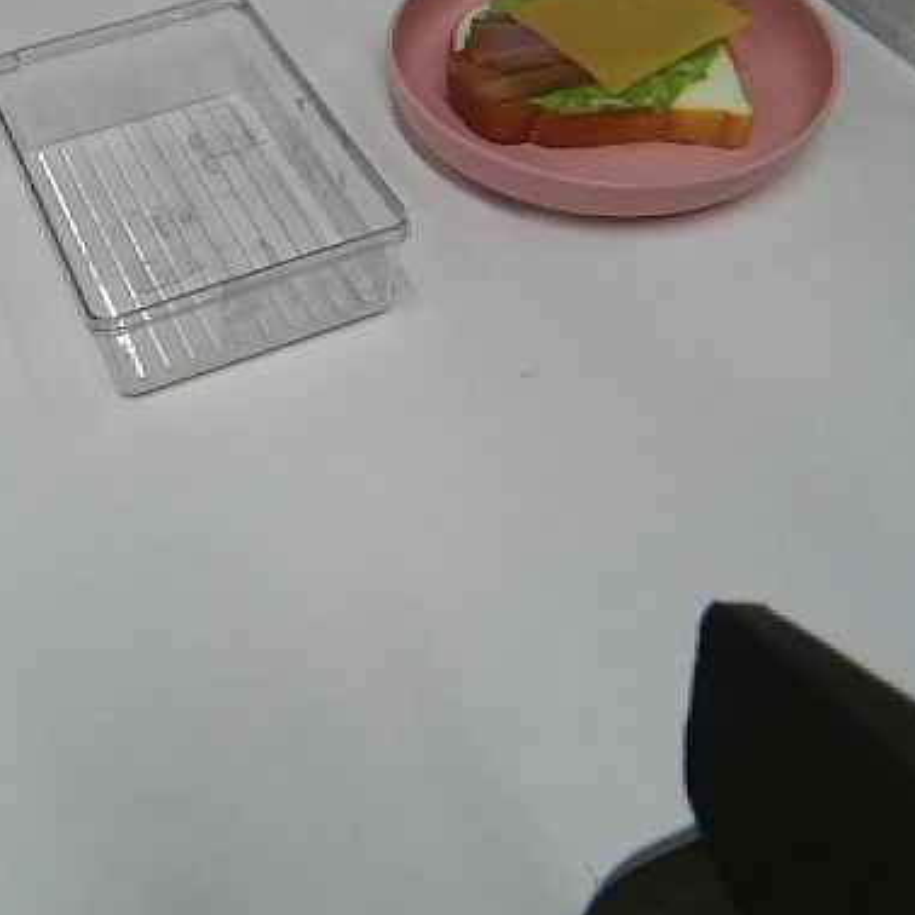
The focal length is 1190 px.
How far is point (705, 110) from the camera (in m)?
0.544
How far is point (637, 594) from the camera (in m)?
0.408
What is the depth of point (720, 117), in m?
0.546
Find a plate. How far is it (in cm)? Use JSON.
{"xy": [785, 49], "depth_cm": 58.2}
